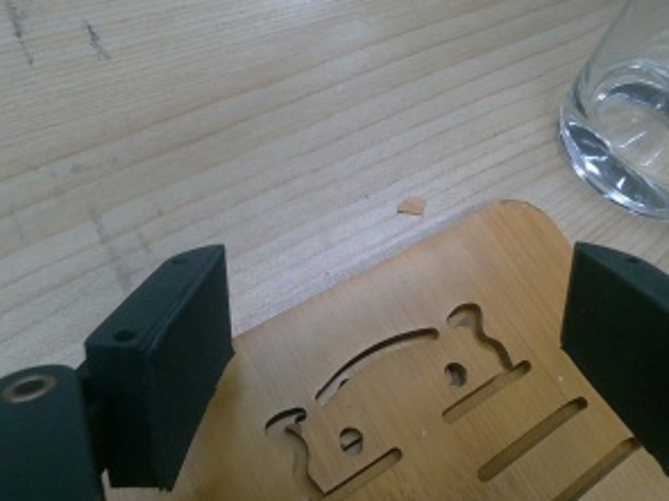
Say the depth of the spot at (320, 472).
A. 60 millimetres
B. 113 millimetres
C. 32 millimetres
B. 113 millimetres
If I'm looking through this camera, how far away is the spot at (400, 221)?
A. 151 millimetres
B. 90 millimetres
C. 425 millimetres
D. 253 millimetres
A. 151 millimetres
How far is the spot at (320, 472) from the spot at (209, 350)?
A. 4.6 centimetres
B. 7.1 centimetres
A. 4.6 centimetres
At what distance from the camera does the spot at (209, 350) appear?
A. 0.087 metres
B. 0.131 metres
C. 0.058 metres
A. 0.087 metres
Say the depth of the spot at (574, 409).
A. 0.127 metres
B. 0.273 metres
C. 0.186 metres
A. 0.127 metres
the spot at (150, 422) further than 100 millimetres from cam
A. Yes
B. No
B. No
